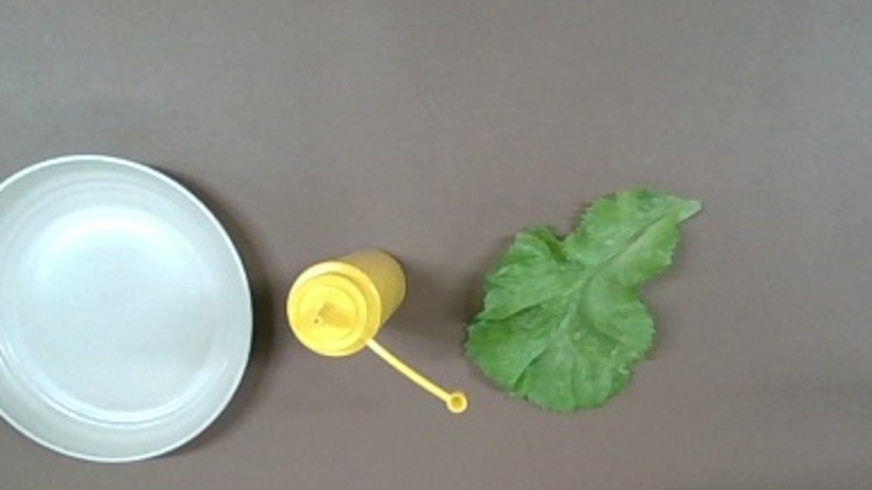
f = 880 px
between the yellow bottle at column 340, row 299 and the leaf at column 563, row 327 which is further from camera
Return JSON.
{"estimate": "leaf"}
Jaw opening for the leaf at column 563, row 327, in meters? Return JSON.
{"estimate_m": 0.102}
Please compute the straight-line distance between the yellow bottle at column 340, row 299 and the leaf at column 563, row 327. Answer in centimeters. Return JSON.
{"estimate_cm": 18.9}
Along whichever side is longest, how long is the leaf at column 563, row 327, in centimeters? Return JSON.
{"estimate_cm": 14.4}
